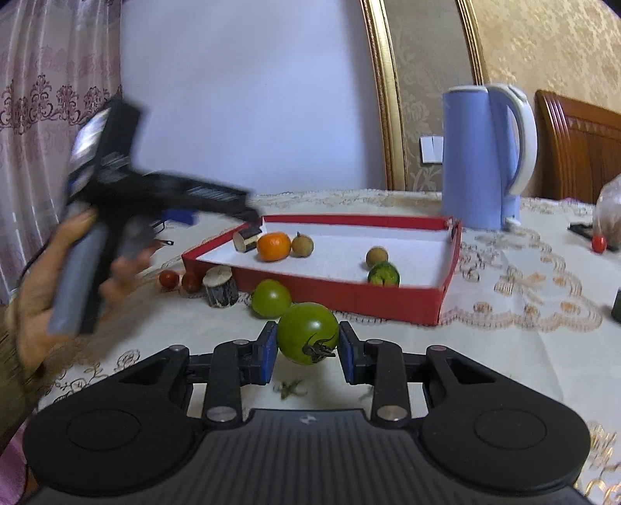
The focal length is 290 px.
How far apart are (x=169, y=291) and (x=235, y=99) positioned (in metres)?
0.997

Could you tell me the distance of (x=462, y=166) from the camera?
1.292 feet

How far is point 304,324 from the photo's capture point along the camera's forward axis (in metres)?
0.130

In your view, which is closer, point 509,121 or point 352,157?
point 509,121

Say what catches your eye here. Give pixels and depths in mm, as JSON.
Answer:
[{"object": "green tomato", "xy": [307, 332], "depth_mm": 129}, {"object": "blue kettle", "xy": [485, 155], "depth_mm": 360}, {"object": "red box", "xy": [388, 297], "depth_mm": 223}, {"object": "wood stump", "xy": [220, 286], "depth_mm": 281}, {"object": "small wood block", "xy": [247, 239], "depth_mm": 420}]

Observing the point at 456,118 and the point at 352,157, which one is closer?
the point at 456,118

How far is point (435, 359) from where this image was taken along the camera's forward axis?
0.078 m

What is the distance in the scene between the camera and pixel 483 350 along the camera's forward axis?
175mm

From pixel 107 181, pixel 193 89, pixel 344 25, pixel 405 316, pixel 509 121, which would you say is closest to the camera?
pixel 107 181

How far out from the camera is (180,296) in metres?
0.326

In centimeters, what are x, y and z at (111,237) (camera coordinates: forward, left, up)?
(18.1, 14.6, 1.6)

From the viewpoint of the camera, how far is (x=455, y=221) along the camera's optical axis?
1.115 feet

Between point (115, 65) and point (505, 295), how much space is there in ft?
5.864

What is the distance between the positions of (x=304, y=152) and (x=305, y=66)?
35.3 centimetres

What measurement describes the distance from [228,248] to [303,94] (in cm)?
83.1

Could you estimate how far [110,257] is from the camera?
0.596ft

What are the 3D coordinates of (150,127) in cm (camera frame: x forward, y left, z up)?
(116.9, 76.7, 64.8)

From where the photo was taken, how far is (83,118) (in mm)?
948
